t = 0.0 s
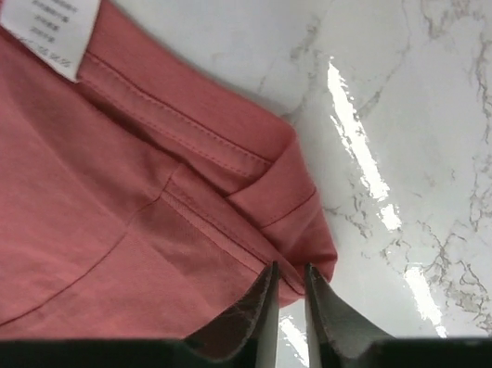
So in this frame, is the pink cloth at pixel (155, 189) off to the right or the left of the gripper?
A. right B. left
B
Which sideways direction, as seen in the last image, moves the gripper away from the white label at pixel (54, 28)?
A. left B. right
B
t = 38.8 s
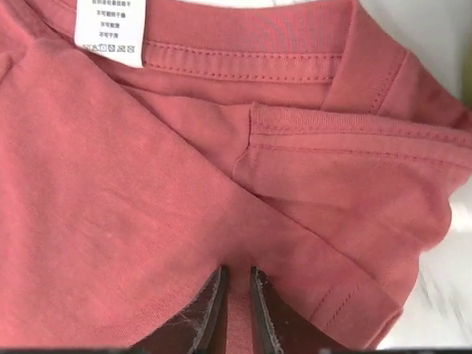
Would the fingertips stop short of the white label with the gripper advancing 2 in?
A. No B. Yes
B
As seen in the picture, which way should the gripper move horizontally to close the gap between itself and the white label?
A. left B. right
A
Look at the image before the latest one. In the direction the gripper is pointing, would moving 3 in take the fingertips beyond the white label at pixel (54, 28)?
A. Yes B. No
A
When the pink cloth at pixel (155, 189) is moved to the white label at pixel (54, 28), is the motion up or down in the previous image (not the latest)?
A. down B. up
B
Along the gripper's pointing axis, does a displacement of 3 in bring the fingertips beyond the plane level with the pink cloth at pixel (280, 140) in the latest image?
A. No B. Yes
B
